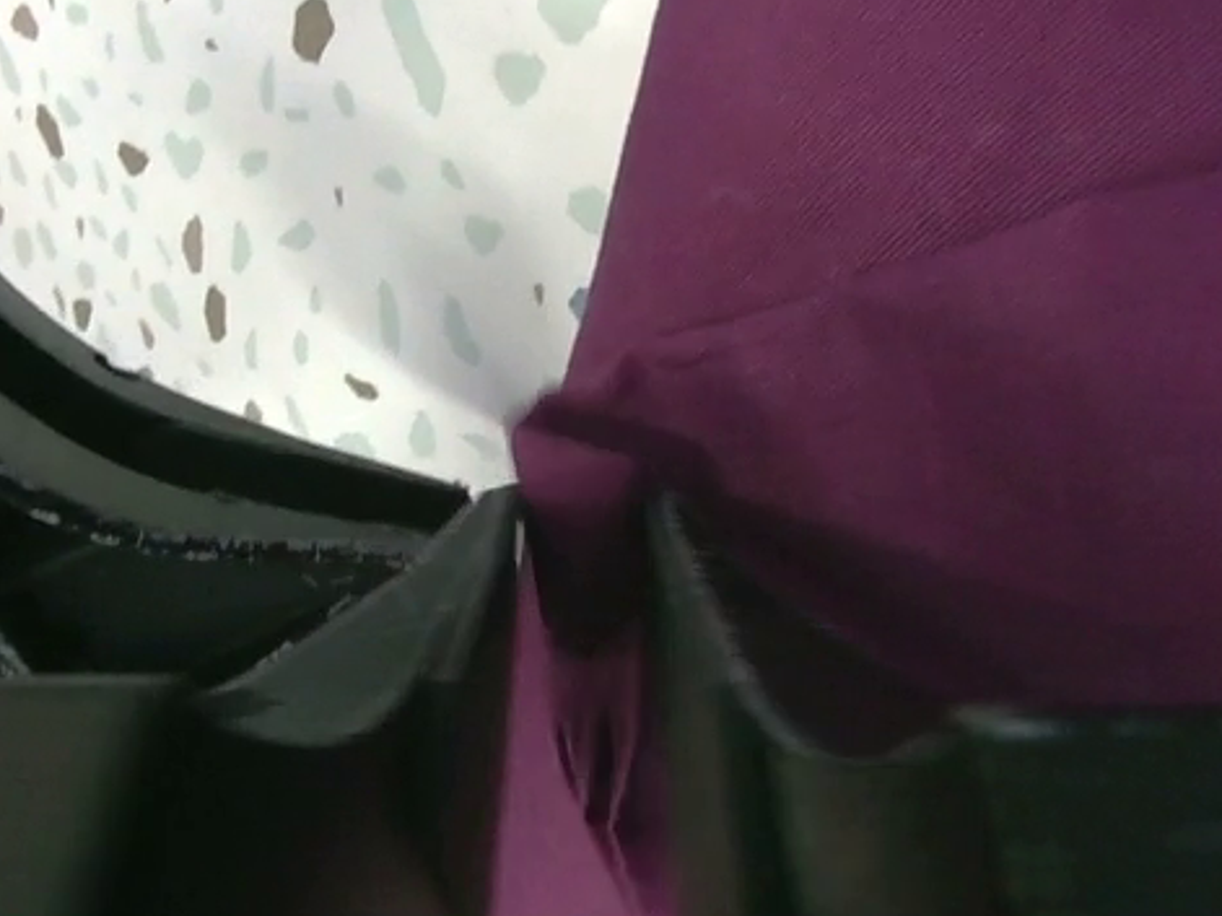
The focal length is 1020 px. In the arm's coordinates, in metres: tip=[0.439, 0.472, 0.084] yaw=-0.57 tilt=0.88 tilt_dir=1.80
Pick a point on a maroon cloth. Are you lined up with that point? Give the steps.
Maroon cloth: pixel (997, 284)
Going straight down, the gripper lands at: (579, 512)
Gap right in the image ≈ 0.054 m
Gap up in the image ≈ 0.040 m
Image right, in the arm's axes = (cos(yaw), sin(yaw)) = (cos(-0.57), sin(-0.57)) = (0.842, -0.540)
Image up, in the arm's axes = (-sin(yaw), cos(yaw)) = (0.540, 0.842)
Move = gap right × image right + gap up × image up = 0.054 × (0.842, -0.540) + 0.040 × (0.540, 0.842) = (0.067, 0.005) m
Goal = tip + move = (0.439, 0.472) + (0.067, 0.005) = (0.506, 0.477) m
Length of the move = √(0.067² + 0.005²) = 0.067 m
Lined up (within 0.02 m)? 0.067 ≥ 0.02, so no
